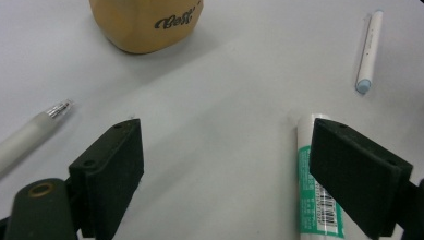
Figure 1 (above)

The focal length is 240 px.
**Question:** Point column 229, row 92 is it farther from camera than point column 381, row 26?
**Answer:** no

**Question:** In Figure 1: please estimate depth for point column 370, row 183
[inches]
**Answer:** 2.9 inches

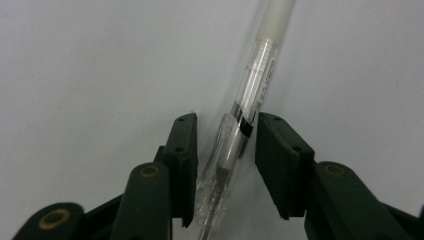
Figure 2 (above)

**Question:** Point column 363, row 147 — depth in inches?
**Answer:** 4.3 inches

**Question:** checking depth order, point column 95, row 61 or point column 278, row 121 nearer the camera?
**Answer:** point column 278, row 121

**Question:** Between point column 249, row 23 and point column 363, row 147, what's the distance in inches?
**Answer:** 3.1 inches

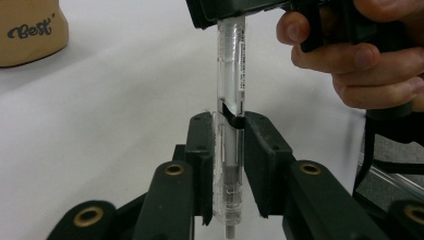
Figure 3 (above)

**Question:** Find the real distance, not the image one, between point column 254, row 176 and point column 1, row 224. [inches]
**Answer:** 5.6 inches

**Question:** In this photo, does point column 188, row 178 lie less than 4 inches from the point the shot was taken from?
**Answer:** yes

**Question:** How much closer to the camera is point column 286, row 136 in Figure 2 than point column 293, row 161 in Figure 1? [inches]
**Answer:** 4.1 inches

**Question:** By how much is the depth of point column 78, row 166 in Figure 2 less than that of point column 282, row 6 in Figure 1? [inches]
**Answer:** 6.0 inches

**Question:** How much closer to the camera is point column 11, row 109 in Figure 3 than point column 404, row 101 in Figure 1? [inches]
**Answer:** 3.1 inches

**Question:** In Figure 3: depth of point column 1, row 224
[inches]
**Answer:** 5.1 inches

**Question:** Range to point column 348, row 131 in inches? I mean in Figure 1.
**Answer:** 3.4 inches

